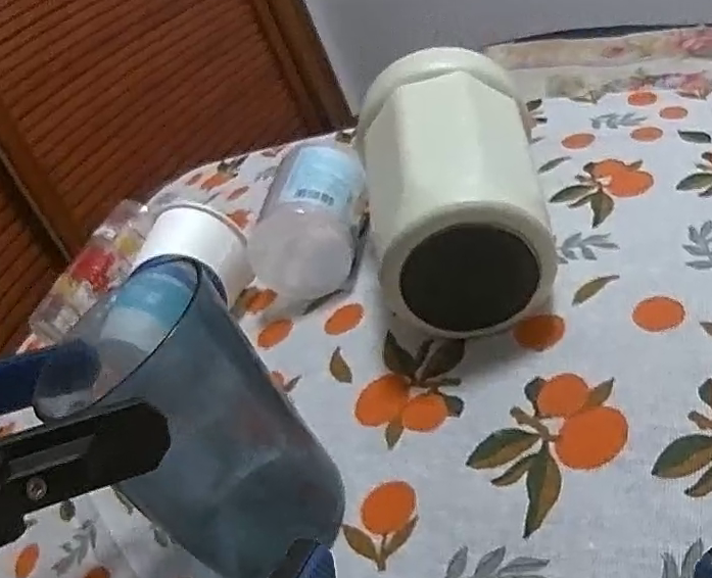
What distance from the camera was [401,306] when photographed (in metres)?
0.247

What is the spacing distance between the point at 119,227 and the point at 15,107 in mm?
647

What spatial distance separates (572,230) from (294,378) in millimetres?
150

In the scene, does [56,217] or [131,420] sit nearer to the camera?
[131,420]

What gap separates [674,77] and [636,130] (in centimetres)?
83.0

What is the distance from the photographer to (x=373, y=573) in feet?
0.628

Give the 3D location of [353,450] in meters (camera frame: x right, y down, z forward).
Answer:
(-0.002, 0.062, 0.238)

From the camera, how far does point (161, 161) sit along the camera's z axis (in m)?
1.114

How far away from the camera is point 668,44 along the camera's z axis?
1147 mm

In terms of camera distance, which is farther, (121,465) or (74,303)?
(74,303)

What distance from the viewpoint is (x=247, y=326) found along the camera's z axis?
1.126 feet

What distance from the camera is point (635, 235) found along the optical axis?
0.270 meters

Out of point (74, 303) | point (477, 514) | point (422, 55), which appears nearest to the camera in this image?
point (477, 514)

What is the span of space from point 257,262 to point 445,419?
144 millimetres

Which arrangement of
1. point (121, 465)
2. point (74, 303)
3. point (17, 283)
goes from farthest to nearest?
1. point (17, 283)
2. point (74, 303)
3. point (121, 465)

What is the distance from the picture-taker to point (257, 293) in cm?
36.6

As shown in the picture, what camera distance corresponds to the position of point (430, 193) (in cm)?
22.6

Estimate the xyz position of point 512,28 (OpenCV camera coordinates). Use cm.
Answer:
(51.9, -97.6, 213.3)

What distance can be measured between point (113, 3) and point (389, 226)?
103.5cm

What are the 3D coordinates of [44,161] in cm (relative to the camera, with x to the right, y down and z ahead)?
(-50.3, -21.3, 90.3)

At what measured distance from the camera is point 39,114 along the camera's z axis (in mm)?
892

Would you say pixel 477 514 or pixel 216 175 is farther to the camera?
pixel 216 175

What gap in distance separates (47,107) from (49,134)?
4.5 cm
